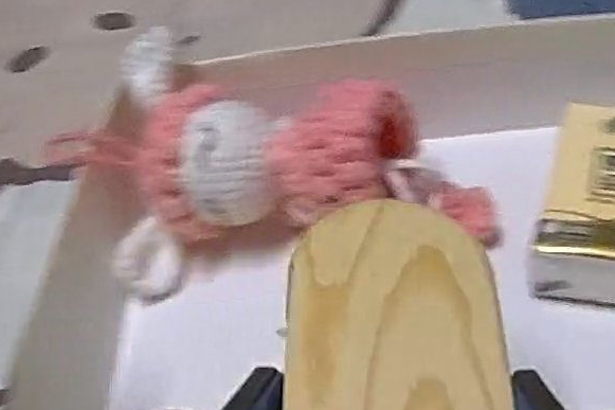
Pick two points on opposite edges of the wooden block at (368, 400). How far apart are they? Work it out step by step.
Actual size ~ 3.4 cm
Edge pixels: (284, 402), (510, 397)
Apparent size = sqrt((510 - 284)**2 + (402 - 397)**2) = 226 px
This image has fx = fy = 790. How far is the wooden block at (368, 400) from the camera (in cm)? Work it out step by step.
Depth = focal length * actual size / apparent size = 790 * 3.4 / 226 = 11.9 cm
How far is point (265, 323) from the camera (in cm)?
26.6
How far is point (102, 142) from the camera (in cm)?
27.3
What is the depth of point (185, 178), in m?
0.259
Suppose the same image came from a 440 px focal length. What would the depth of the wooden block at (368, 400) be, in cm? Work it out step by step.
Depth = focal length * actual size / apparent size = 440 * 3.4 / 226 = 6.6 cm
